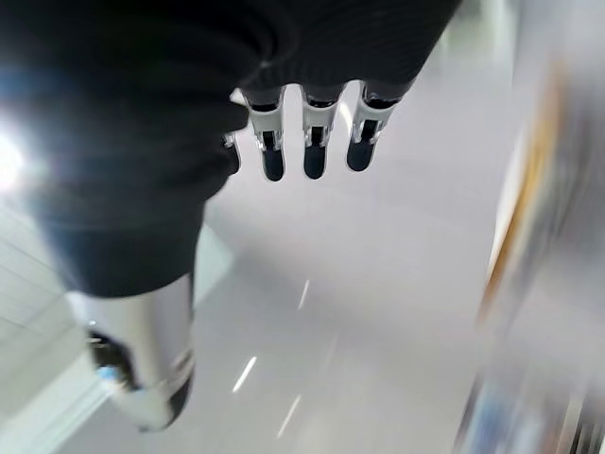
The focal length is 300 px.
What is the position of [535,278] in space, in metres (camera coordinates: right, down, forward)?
(0.493, 0.074, 0.595)

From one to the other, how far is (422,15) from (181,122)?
0.06 meters

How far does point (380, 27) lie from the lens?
0.221ft

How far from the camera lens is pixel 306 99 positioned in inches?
5.47

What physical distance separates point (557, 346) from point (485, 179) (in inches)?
18.44

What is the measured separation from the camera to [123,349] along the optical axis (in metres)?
0.15

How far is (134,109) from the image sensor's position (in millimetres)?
53

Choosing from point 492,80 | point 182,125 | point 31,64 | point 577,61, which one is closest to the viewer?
point 31,64

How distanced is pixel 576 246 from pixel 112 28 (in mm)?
675

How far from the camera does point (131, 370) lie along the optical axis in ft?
0.53

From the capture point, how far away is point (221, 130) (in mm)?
73

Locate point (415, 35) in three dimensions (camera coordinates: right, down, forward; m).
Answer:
(0.030, -0.049, 0.072)

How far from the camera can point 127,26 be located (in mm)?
42

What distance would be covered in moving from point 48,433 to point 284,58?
2.08 meters

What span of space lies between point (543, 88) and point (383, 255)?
1.933ft

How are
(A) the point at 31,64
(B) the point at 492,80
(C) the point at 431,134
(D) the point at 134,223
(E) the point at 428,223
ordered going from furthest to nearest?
(E) the point at 428,223, (C) the point at 431,134, (B) the point at 492,80, (D) the point at 134,223, (A) the point at 31,64

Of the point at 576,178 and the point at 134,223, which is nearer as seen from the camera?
the point at 134,223

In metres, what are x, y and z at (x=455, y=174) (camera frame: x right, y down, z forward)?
(0.309, -0.124, 0.554)

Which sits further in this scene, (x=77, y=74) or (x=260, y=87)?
(x=260, y=87)

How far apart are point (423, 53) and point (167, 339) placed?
0.534ft

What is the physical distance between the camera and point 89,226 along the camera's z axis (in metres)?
0.07

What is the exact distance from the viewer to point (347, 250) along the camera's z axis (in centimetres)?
104.1

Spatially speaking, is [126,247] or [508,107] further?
[508,107]
